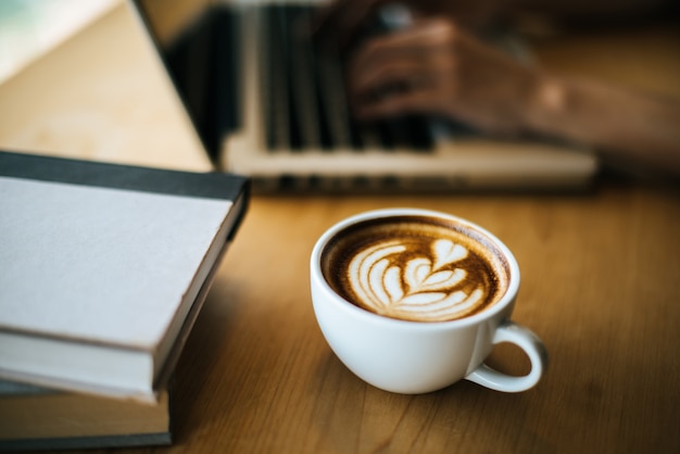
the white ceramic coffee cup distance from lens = 0.449m
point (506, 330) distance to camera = 0.461m
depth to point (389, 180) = 0.655m
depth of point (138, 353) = 0.429m
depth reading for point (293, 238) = 0.611m
